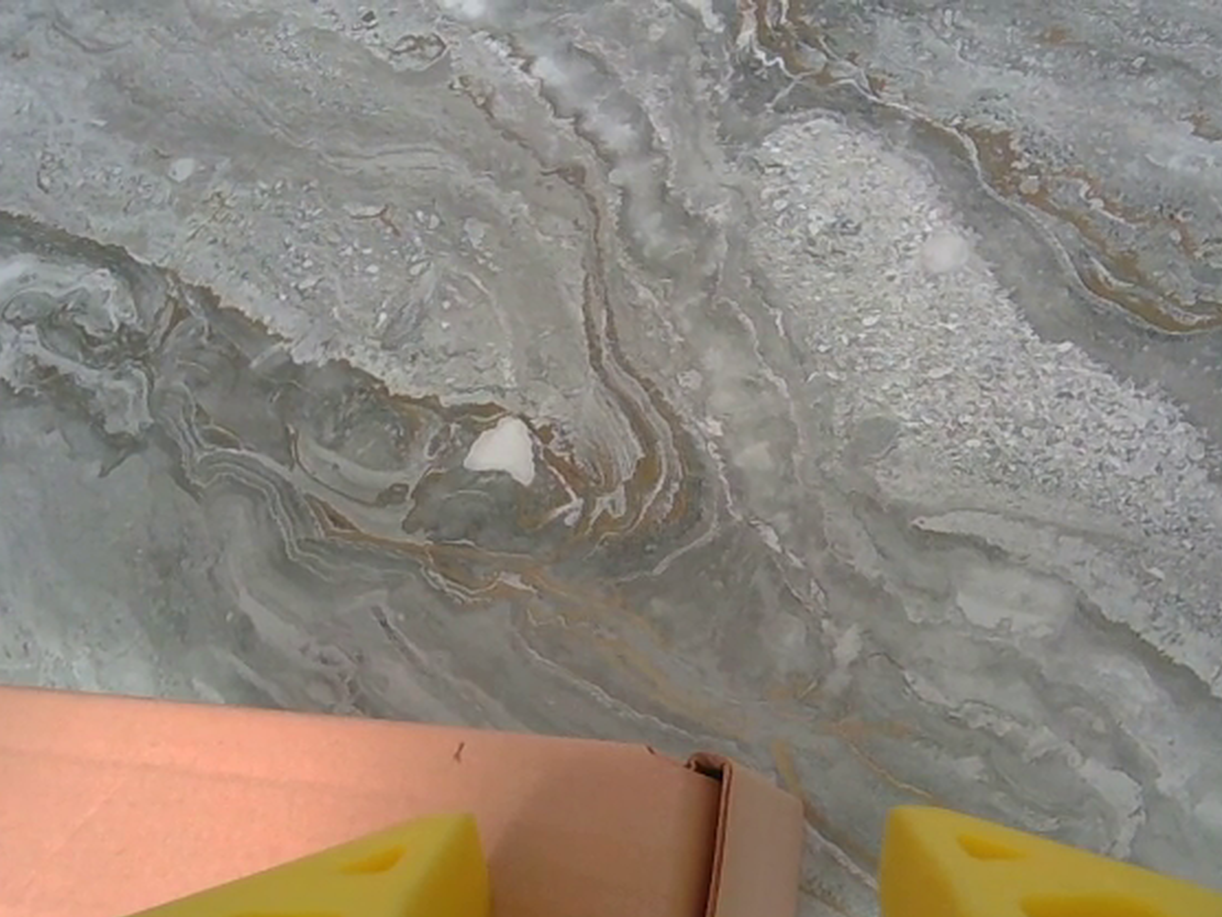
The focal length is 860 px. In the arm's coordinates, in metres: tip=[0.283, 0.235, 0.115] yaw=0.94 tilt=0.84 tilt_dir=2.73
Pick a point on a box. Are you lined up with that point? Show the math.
Box: pixel (642, 869)
Going straight down, the gripper lands at: (683, 853)
Offset right in the picture ~ -0.004 m
Offset up in the picture ~ -0.002 m
Picture right, in the arm's axes = (cos(yaw), sin(yaw)) = (cos(0.94), sin(0.94)) = (0.590, 0.808)
Picture up, in the arm's axes = (-sin(yaw), cos(yaw)) = (-0.808, 0.590)
Move = offset right * picture right + offset up * picture up = -0.004 * (0.590, 0.808) + (-0.002) * (-0.808, 0.590) = (-0.001, -0.004) m
Goal = tip + move = (0.283, 0.235) + (-0.001, -0.004) = (0.282, 0.231) m
Distance to move = sqrt((-0.001)**2 + (-0.004)**2) = 0.004 m
Lined up (within 0.02 m)? 0.004 < 0.02, so yes
